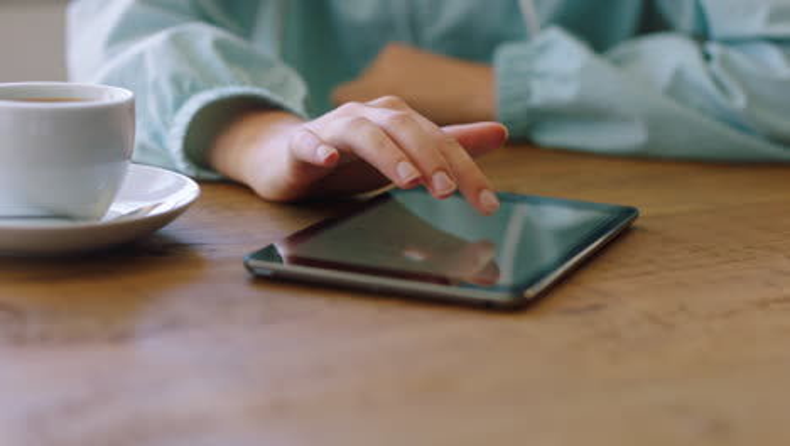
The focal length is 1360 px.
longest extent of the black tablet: 8.9 inches.
